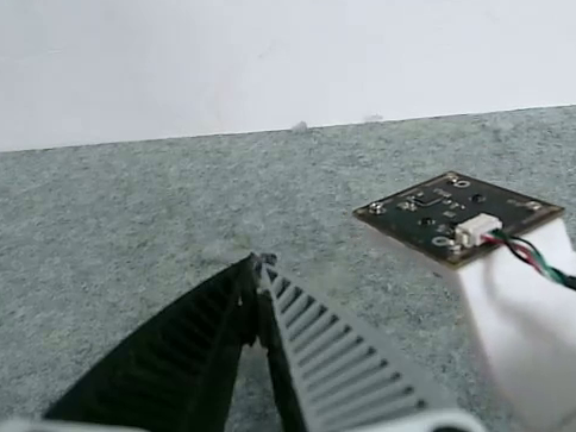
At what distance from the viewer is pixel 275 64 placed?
44.4 centimetres

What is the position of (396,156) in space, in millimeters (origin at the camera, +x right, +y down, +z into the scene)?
(85, -46, 418)

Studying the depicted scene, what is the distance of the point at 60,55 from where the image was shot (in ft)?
1.47

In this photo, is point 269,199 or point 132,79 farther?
point 132,79

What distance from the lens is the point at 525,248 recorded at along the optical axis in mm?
143

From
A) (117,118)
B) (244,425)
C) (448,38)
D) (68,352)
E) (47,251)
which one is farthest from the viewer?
(117,118)

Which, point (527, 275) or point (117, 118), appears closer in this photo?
point (527, 275)

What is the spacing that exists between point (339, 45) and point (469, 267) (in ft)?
1.08

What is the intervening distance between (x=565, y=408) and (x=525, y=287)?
32mm

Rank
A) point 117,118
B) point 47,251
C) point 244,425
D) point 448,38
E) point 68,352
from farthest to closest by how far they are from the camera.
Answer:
1. point 117,118
2. point 448,38
3. point 47,251
4. point 68,352
5. point 244,425

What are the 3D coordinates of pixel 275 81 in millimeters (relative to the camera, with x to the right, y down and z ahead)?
(-11, -115, 453)

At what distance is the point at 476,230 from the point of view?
147 mm

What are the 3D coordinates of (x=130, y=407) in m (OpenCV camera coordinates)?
(-0.024, 0.029, 0.083)

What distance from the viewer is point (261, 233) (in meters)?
0.36

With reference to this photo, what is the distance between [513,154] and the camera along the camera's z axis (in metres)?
0.40

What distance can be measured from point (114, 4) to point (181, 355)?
0.40 m

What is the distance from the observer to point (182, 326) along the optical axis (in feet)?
0.34

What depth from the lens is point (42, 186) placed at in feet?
1.45

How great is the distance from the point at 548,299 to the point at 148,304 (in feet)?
0.75

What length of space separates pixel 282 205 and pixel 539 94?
240 millimetres

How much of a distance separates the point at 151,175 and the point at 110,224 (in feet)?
0.22

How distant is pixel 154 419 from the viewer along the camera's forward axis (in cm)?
8.1

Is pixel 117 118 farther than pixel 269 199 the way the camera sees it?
Yes
